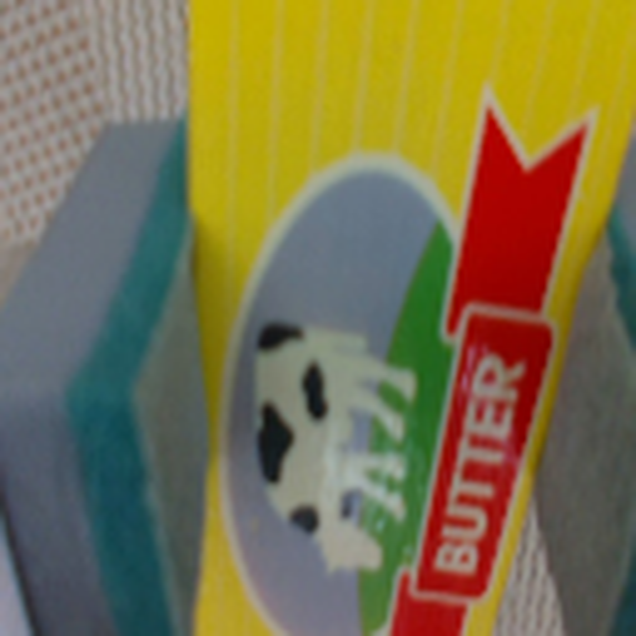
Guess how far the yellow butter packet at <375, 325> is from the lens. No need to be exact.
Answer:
7 cm
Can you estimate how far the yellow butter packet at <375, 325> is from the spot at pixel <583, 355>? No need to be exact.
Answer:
2 cm
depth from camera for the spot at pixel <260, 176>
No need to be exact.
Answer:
6 cm
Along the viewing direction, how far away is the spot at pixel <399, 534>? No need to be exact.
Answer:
8 cm
